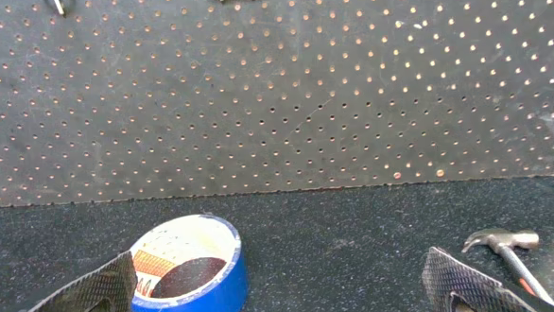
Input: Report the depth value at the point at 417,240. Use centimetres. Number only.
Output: 29.1
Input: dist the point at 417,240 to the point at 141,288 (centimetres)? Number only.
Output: 24.8
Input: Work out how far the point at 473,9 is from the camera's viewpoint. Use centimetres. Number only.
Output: 28.9
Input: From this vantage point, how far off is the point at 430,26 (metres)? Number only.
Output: 0.295
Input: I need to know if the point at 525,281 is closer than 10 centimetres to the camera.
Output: Nope.
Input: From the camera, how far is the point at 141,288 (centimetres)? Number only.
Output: 24.8
